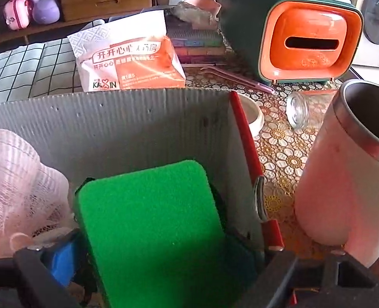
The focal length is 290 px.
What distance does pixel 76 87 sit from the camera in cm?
38.1

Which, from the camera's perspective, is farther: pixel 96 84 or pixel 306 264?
pixel 96 84

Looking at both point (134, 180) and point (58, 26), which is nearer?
point (134, 180)

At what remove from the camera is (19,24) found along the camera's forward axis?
4.283 feet

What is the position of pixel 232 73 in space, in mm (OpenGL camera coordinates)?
(66, 119, -413)

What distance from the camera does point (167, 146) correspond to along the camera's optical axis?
0.806 ft

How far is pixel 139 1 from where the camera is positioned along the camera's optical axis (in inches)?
55.57

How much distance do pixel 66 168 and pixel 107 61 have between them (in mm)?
138

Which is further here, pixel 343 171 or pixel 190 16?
pixel 190 16

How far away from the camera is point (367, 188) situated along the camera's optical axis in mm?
154

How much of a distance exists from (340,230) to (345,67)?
1.064ft

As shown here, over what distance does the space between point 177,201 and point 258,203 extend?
0.169ft

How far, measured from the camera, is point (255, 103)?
366 millimetres

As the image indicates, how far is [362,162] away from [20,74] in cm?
49.8

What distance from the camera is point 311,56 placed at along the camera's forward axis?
1.224 feet

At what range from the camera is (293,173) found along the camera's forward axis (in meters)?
0.30

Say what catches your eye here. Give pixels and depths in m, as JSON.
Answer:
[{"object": "pink steel-rimmed tumbler", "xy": [354, 182], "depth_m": 0.160}, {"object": "green sponge", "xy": [152, 225], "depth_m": 0.120}, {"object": "box", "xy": [125, 124], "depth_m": 0.228}]

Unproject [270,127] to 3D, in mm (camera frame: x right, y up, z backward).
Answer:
(101, 33, -349)
